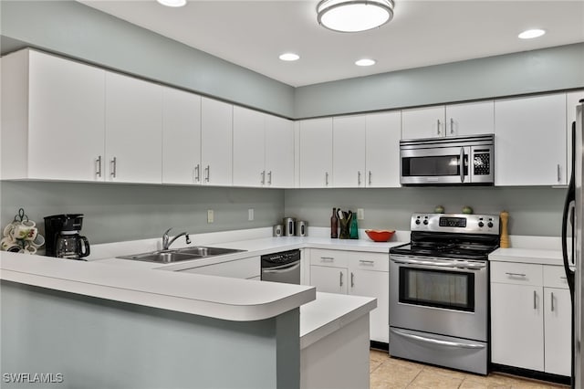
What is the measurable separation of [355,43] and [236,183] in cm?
149

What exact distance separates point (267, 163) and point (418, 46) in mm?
1681

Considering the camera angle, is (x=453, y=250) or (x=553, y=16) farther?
(x=453, y=250)

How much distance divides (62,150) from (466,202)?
3198mm

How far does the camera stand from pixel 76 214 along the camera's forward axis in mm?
2818

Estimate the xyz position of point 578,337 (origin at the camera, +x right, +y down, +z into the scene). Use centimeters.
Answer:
(137, 68, 211)

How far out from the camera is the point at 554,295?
10.1 feet

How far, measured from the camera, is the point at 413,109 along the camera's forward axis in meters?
3.93

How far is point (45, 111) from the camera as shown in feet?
7.93

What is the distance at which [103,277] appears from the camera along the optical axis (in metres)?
1.44

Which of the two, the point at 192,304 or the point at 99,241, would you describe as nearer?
the point at 192,304

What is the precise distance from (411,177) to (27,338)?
9.99 feet

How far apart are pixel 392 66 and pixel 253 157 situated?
1.46 meters

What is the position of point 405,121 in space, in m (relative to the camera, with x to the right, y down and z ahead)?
(1.02, -0.65, 3.96)

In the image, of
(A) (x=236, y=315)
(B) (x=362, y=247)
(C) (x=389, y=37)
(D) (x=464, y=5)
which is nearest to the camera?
(A) (x=236, y=315)

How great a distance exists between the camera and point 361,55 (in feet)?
11.6

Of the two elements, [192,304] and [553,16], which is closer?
[192,304]

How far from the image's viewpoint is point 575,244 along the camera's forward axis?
7.26 ft

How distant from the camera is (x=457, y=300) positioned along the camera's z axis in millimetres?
3389

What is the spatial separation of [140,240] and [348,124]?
2.18 metres

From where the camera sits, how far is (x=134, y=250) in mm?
3246

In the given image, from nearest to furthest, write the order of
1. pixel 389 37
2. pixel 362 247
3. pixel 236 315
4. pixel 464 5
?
pixel 236 315
pixel 464 5
pixel 389 37
pixel 362 247

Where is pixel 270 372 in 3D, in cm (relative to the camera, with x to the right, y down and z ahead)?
(-6, 48, 119)
